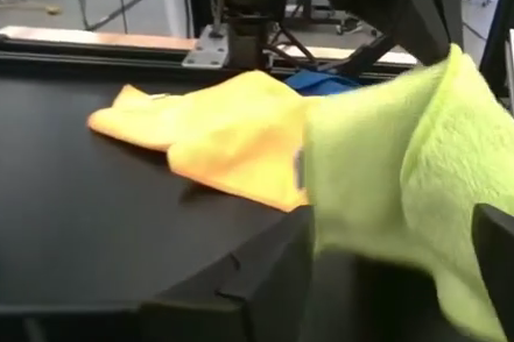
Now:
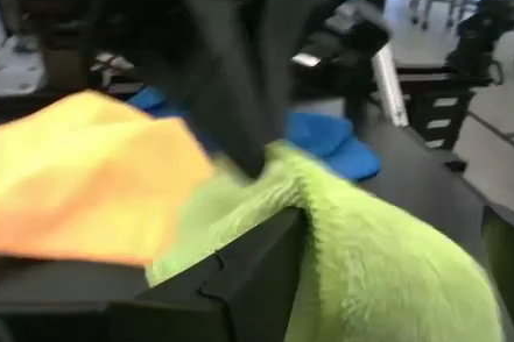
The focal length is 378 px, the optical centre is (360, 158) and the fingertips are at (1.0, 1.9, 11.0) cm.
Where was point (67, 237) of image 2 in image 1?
[237, 179]
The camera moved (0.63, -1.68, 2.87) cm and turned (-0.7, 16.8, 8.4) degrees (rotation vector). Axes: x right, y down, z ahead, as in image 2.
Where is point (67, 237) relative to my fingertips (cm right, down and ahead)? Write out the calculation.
In image 1: (237, 179)
Lens distortion: small, but the parallax is too slight for a reliable depth
Depth ~ 25.0 cm
Right of the camera ~ -19.7 cm
Down from the camera ~ 5.3 cm
Offset = (right, down, depth) - fingertips = (-19.7, 5.3, 25.0) - (1.0, 1.9, 11.0) = (-20.7, 3.4, 14.0) cm
Between the fingers? no
